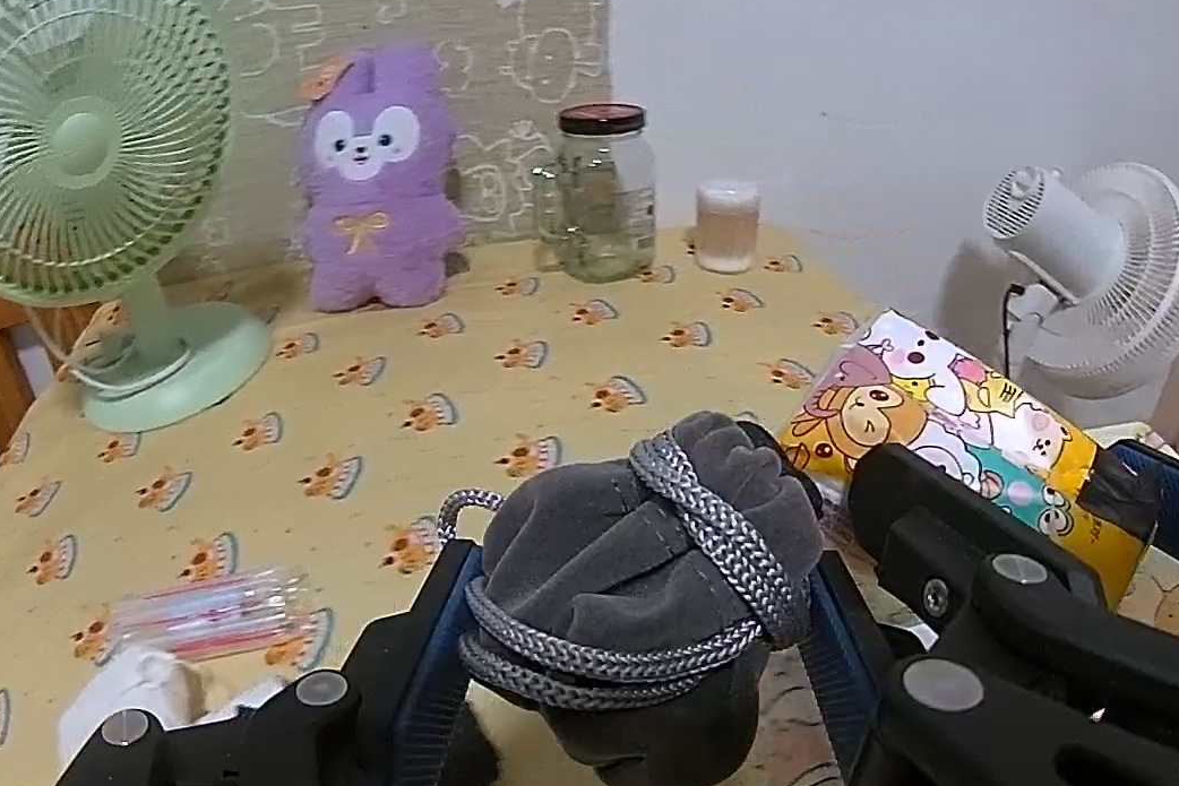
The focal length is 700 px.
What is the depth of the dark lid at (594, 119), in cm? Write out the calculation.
Real size ≈ 6.9 cm
Opposite edges: (558, 119), (645, 119)
Apparent size = 645 - 558 = 87 px
Distance = focal length × real size / apparent size = 700 × 6.9 / 87 = 55.5 cm
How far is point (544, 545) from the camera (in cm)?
10.2
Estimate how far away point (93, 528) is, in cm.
31.9
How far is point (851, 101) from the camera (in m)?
0.681
